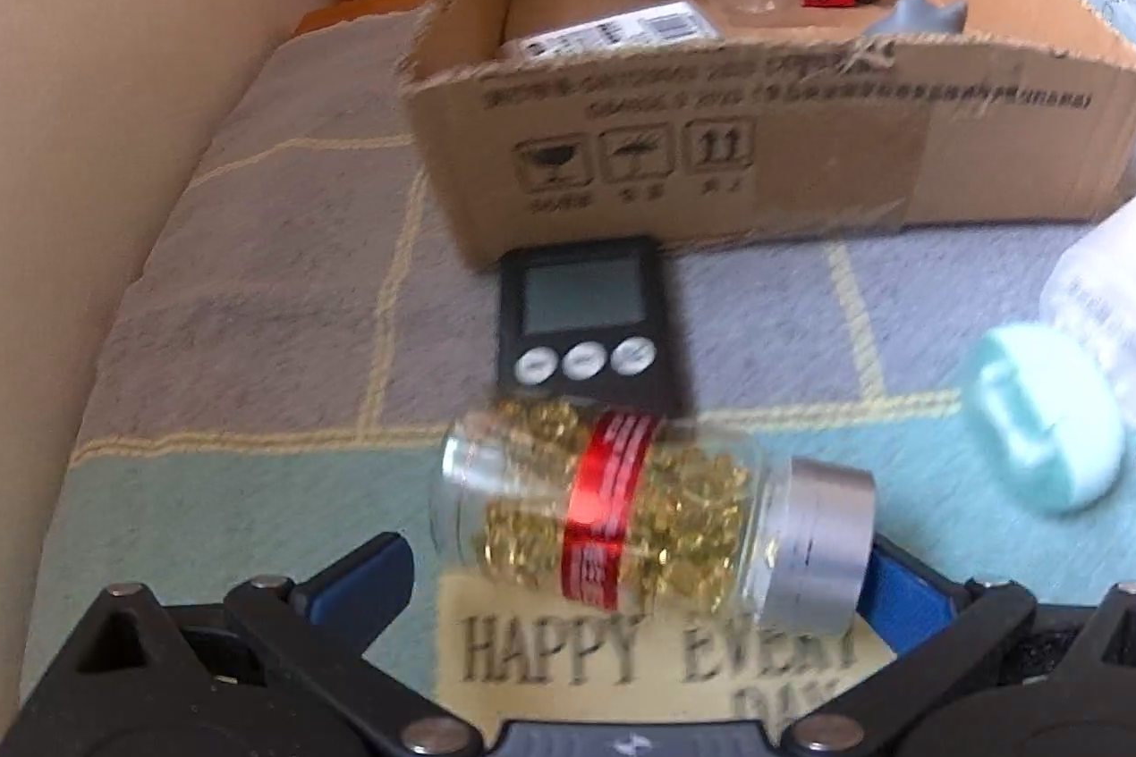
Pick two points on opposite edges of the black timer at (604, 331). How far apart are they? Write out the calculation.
Actual size ≈ 5.1 cm
Endpoints: (499, 340), (672, 326)
Size in the image = √((672 - 499)² + (340 - 326)²) = 174 px
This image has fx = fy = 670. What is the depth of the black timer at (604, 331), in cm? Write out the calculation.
Distance from the camera = focal length × actual size / size in the image = 670 × 5.1 / 174 = 19.6 cm
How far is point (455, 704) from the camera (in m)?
0.15
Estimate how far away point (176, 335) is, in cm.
21.3
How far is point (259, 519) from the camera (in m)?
0.18
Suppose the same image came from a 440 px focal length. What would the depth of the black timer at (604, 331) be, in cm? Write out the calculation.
Distance from the camera = focal length × actual size / size in the image = 440 × 5.1 / 174 = 12.9 cm
